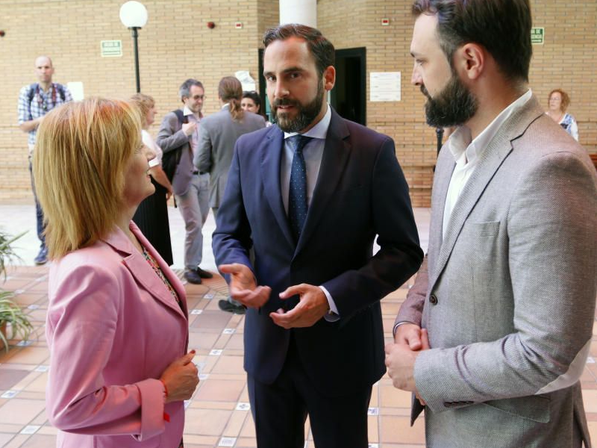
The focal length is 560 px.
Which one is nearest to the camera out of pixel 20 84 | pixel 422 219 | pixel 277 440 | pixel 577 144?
pixel 577 144

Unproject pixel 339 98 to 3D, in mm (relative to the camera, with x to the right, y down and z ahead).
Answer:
(833, -2508, 11157)

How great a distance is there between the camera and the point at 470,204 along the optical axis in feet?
3.91

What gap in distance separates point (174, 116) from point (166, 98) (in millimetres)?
5187

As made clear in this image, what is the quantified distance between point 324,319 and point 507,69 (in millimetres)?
1002

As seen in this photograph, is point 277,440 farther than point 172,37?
No

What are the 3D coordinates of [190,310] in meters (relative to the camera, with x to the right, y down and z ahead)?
(-0.97, 0.78, 5.12)

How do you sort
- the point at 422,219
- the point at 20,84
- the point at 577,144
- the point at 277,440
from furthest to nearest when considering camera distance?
the point at 20,84 > the point at 422,219 > the point at 277,440 > the point at 577,144

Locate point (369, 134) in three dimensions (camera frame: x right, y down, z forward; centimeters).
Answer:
(25, -32, 198)

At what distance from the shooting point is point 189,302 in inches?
208

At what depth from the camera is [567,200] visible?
1026mm

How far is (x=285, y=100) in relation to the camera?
6.25ft

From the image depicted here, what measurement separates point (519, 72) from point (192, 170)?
4.80 m

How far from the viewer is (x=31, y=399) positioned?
11.8ft

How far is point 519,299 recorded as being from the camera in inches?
43.1

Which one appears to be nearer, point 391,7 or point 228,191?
point 228,191

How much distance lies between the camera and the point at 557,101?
771 centimetres

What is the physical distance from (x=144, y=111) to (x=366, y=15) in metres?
5.96

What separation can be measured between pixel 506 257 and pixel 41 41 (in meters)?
11.2

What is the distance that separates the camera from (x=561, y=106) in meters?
7.72

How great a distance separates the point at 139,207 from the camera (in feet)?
16.2

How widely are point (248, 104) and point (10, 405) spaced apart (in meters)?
3.56

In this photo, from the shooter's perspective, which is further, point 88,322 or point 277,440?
point 277,440
